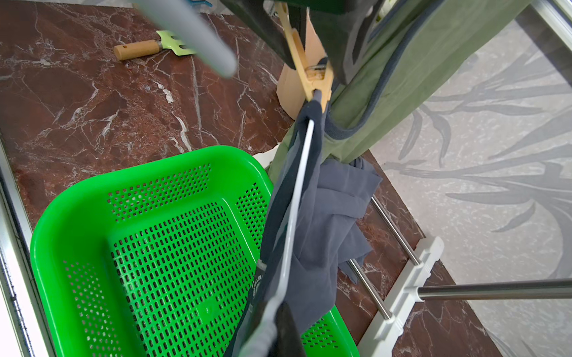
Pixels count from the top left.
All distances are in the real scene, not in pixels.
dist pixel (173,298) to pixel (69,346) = 13.0 centimeters
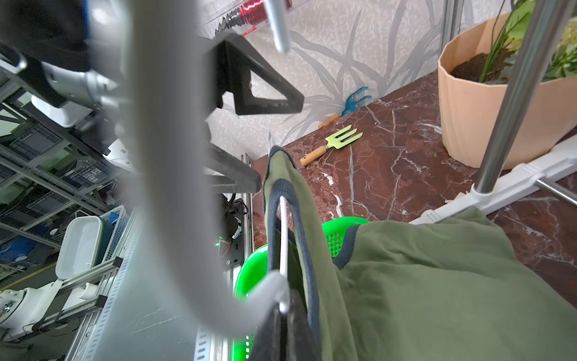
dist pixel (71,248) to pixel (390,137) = 134.3 centimeters
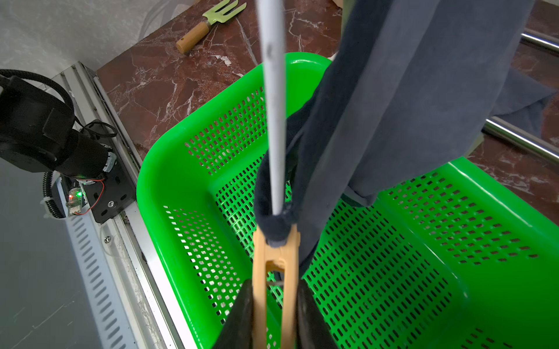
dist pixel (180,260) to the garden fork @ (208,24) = 46.7 centimeters
